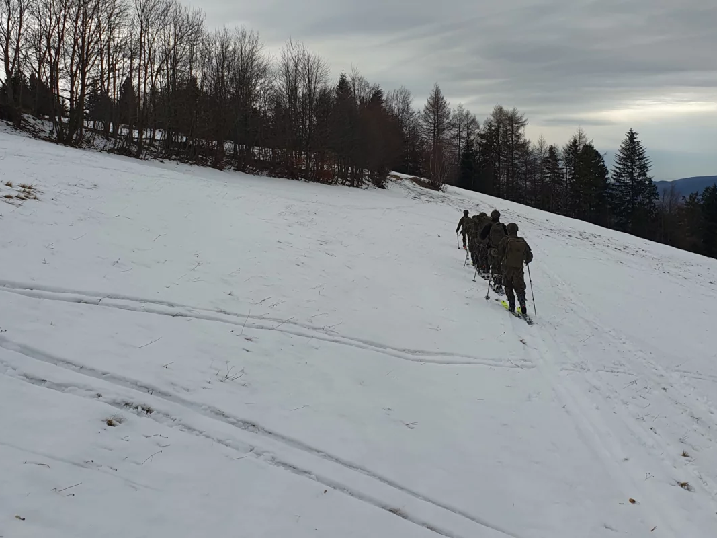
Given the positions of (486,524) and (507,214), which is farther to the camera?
(507,214)

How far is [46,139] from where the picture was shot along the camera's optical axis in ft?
84.1

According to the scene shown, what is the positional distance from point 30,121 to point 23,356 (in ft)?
96.2

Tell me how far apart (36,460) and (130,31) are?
33546mm

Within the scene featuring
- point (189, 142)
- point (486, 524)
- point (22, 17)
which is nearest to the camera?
point (486, 524)

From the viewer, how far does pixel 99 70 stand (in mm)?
27864

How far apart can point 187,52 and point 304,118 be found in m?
9.25

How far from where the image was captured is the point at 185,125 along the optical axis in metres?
31.9

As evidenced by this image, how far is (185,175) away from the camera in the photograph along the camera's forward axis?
2397 centimetres

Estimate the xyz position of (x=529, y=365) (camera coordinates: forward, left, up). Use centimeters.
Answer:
(838, -323, -181)

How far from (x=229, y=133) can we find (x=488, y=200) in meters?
23.1

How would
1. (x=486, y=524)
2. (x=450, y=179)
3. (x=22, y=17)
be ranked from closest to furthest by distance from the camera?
1. (x=486, y=524)
2. (x=22, y=17)
3. (x=450, y=179)

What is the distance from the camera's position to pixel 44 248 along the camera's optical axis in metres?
8.07

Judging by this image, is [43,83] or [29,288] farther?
[43,83]

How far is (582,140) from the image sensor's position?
62531 mm

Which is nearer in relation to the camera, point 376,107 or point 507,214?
point 507,214

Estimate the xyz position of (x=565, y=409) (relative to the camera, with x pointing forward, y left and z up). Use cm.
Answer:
(691, -322, -219)

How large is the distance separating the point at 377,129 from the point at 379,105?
11354mm

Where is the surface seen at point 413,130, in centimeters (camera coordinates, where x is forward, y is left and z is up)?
(6312, -780, 1951)

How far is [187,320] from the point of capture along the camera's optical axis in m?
6.98

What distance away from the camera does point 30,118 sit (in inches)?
1105

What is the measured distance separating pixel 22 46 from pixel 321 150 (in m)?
19.1

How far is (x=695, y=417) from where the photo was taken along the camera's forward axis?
24.2 feet
